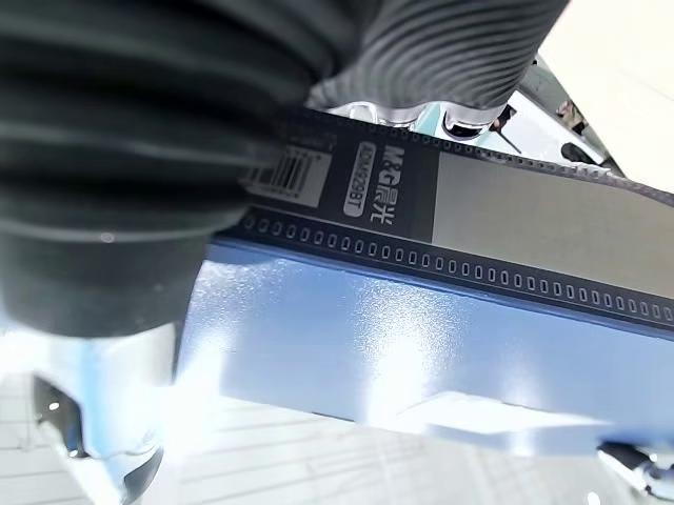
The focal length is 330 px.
Query: Calculate the distance from the point at column 377, row 208 to the point at column 578, row 270. Give it in inches.
Result: About 2.7in, straight-line.
Query: If I'm looking through this camera, how far away is the point at column 377, row 208, in inches?
Result: About 4.0in from the camera.
Query: Need the camera-distance difference: the point at column 459, row 424 minus the point at column 578, row 270. Give it in inches.
Result: It's 3.0in deeper.
Query: the point at column 412, row 288 or the point at column 102, row 455 nearer to camera
Result: The point at column 412, row 288 sits closer.
Query: What is the Euclidean distance between the point at column 637, row 230 and the point at column 102, row 455, in inches?
Result: approx 8.1in
Query: Does the point at column 114, row 452 lie beyond 11in of the camera?
Result: No.
Query: From the viewpoint of this shot, is the point at column 637, row 230 under 7in away?
Result: Yes.
